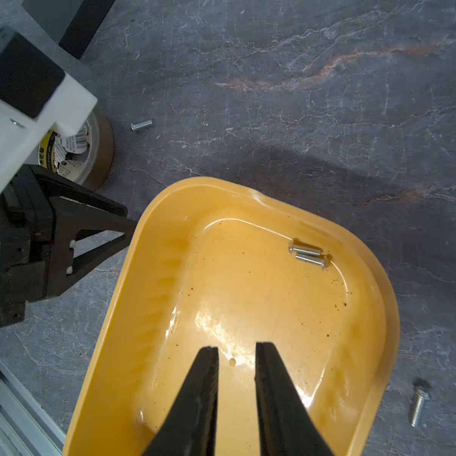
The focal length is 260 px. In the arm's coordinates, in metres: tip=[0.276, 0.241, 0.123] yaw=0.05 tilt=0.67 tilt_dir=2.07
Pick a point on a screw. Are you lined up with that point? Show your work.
Screw: pixel (421, 398)
Where the gripper would land if lowered vertically: (285, 311)
Offset right in the image ~ 0.087 m
Offset up in the image ~ -0.044 m
Image right, in the arm's axes = (cos(yaw), sin(yaw)) = (cos(0.05), sin(0.05)) = (0.999, 0.050)
Image up, in the arm's axes = (-sin(yaw), cos(yaw)) = (-0.050, 0.999)
Move = offset right * image right + offset up * image up = 0.087 * (0.999, 0.050) + (-0.044) * (-0.050, 0.999) = (0.089, -0.040) m
Target = tip + move = (0.276, 0.241) + (0.089, -0.040) = (0.365, 0.201) m
Distance to move = sqrt(0.089**2 + (-0.040)**2) = 0.098 m
Lined up (within 0.02 m)? 0.098 >= 0.02, so no
